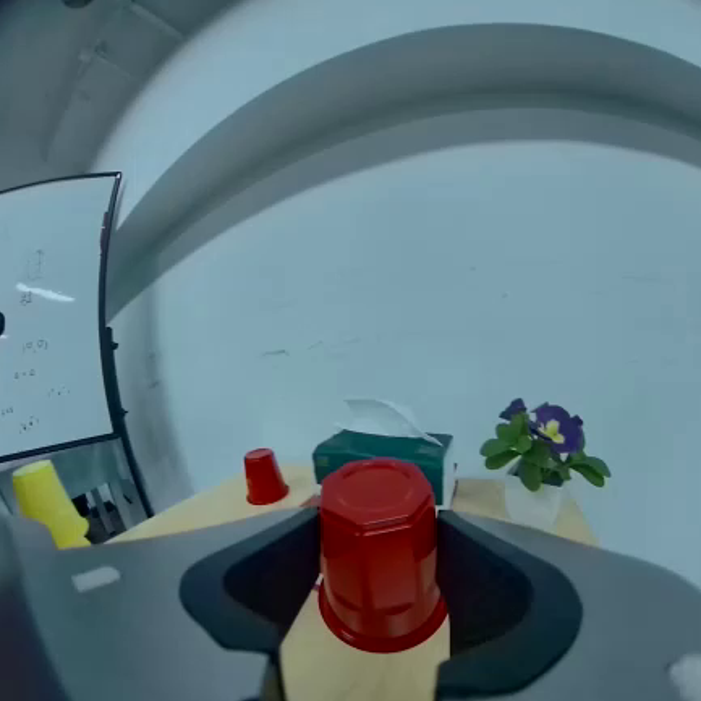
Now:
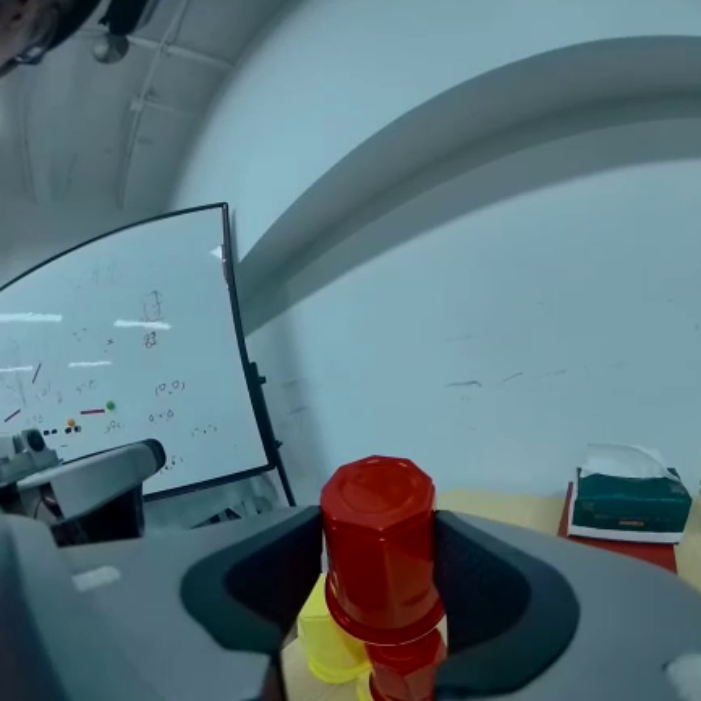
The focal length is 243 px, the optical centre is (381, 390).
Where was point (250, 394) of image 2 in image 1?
[101, 359]
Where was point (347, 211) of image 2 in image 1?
[211, 189]
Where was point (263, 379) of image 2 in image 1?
[115, 345]
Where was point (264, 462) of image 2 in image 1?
[109, 430]
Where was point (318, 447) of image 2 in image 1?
[168, 422]
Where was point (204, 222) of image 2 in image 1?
[96, 189]
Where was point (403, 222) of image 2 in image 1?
[250, 201]
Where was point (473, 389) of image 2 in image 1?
[282, 357]
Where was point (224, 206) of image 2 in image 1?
[118, 175]
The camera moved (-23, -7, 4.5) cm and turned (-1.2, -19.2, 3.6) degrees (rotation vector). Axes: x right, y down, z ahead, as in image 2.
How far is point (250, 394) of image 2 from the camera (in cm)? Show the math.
Same point in image 1: (101, 359)
Lens distortion: too large to triangulate
Depth by eye ~ 66.6 cm
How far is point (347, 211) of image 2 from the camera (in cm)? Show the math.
Same point in image 1: (211, 189)
Lens distortion: too large to triangulate
Depth by eye ~ 55.1 cm
